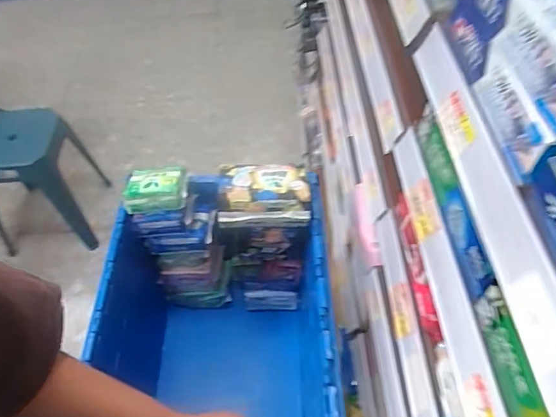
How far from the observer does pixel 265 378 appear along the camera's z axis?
1.334 metres

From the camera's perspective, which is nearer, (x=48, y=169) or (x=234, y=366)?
(x=234, y=366)

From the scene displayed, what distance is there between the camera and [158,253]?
1119mm

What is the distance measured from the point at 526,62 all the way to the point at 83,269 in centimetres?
210.1

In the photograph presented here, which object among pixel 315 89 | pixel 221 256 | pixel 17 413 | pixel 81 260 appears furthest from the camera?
pixel 81 260

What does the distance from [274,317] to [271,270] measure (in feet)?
0.601

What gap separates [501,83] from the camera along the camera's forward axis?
0.400 meters

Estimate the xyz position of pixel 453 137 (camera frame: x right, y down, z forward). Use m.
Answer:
(0.161, -0.066, 0.449)

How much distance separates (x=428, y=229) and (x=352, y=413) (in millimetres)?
806

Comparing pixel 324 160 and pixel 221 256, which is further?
pixel 324 160

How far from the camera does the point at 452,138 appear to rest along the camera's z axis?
17.74 inches

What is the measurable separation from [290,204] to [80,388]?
20.91 inches

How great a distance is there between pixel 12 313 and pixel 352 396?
967mm

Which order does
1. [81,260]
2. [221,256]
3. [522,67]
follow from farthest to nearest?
[81,260]
[221,256]
[522,67]

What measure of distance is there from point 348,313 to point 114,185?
54.65 inches

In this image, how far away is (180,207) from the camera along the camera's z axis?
0.999 metres

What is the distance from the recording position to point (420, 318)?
2.175 feet

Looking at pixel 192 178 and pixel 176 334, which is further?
pixel 176 334

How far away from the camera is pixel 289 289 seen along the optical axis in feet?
3.959

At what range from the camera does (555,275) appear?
335 mm

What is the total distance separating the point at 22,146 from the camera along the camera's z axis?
5.939 feet

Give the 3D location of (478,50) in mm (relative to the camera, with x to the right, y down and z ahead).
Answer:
(181, -143, 439)

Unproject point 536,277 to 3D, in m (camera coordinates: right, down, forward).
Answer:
(0.181, 0.049, 0.348)
